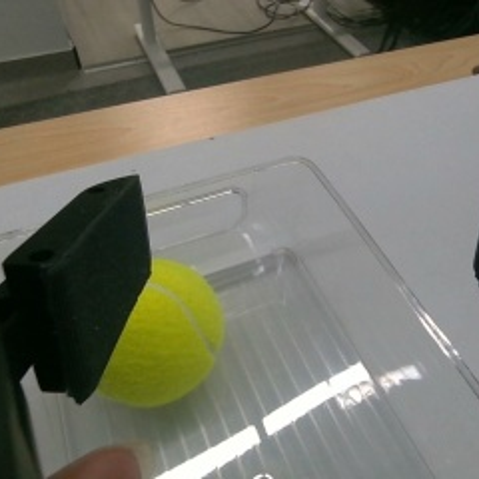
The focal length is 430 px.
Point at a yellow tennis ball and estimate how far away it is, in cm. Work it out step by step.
Location: (162, 334)
Edges: (142, 406), (199, 274)
Size in pixels = √((199 − 142)² + (406 − 274)²) = 144 px
True size ≈ 6.1 cm
Depth = focal length × true size / size in pixels = 430 × 6.1 / 144 = 18.2 cm
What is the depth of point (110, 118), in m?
0.395
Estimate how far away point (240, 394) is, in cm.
21.5
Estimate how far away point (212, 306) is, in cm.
19.7
